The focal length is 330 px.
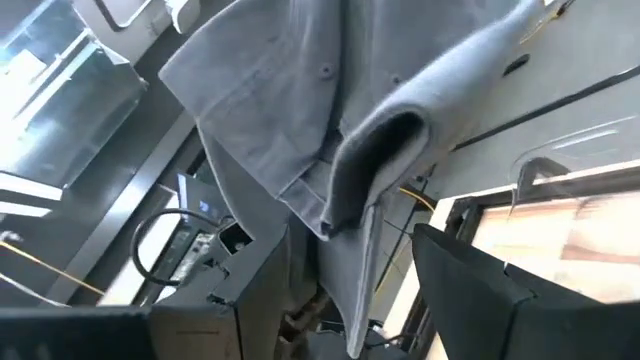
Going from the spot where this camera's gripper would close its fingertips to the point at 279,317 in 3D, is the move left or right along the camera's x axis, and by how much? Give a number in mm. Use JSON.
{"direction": "left", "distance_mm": 24}

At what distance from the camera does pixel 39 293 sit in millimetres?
2669

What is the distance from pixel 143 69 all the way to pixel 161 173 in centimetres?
100.2

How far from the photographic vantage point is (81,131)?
8.838ft

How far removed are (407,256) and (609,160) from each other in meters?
2.318

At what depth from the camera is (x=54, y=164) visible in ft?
8.523

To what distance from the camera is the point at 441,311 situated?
0.086 m

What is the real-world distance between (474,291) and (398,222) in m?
3.115

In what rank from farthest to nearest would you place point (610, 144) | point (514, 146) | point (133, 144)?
point (133, 144) > point (514, 146) > point (610, 144)

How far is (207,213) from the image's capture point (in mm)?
1172

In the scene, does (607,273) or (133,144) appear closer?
(607,273)

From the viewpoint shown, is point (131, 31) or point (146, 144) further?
point (146, 144)

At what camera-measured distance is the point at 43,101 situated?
2.338 metres

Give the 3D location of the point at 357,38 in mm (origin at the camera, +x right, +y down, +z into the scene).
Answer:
(17, -76, 173)

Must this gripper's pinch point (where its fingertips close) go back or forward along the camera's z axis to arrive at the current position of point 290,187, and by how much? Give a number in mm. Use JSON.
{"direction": "forward", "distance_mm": 100}

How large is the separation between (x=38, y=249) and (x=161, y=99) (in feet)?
5.471

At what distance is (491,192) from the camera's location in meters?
0.600

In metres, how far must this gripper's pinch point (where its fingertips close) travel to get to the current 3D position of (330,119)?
0.106

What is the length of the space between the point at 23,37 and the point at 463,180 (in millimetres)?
3192

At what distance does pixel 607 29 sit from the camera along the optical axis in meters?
1.939

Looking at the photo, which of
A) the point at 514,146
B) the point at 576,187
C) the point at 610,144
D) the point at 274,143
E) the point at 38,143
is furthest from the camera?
the point at 38,143

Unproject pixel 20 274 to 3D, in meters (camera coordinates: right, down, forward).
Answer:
(-2.508, 0.772, 2.633)

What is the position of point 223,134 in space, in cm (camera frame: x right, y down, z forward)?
(-6.4, -2.9, 20.3)

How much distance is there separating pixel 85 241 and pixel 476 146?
3.435 metres

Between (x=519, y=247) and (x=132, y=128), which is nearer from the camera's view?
(x=519, y=247)

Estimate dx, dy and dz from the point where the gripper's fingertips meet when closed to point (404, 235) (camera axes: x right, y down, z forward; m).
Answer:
(0.678, 0.465, 2.733)

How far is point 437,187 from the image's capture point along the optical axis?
2.844 m
